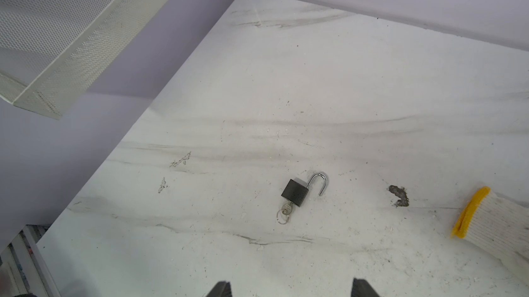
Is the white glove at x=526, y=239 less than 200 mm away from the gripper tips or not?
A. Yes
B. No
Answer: B
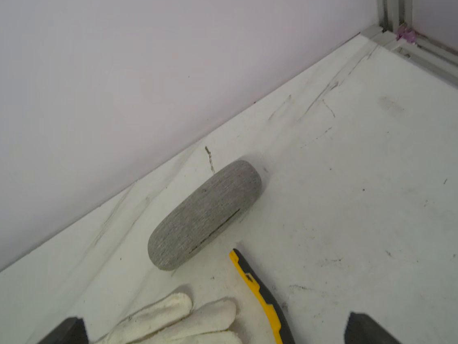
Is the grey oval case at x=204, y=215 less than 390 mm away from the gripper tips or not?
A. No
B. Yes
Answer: B
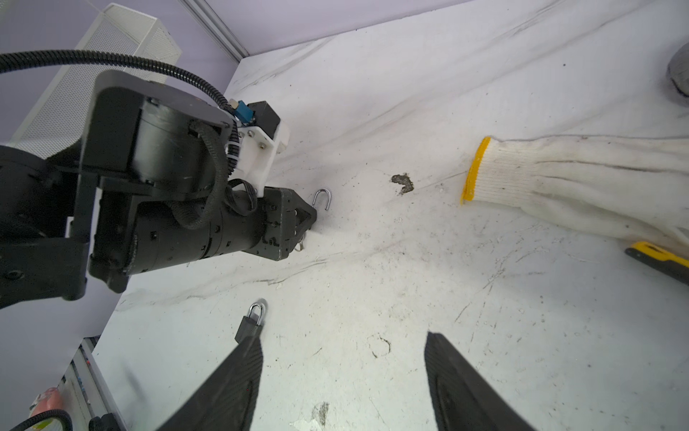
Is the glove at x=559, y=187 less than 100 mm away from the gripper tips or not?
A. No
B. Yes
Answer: A
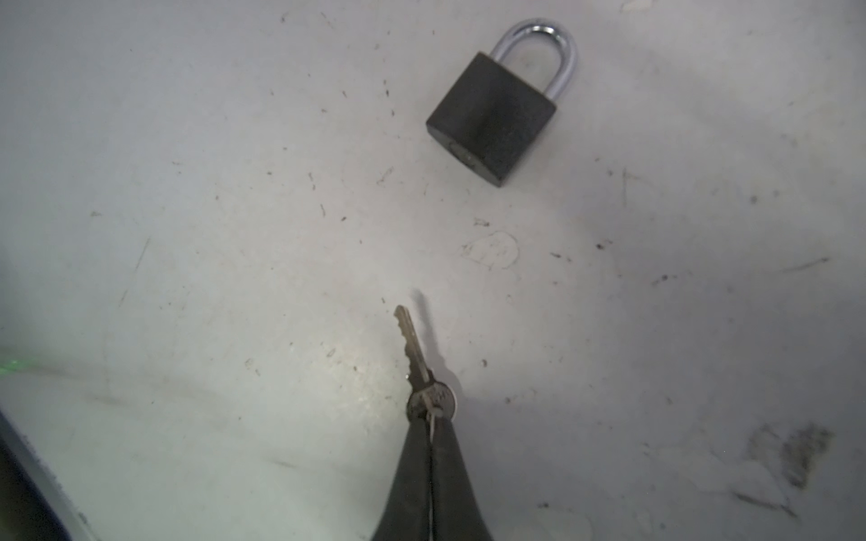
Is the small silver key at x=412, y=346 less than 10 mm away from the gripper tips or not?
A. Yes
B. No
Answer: B
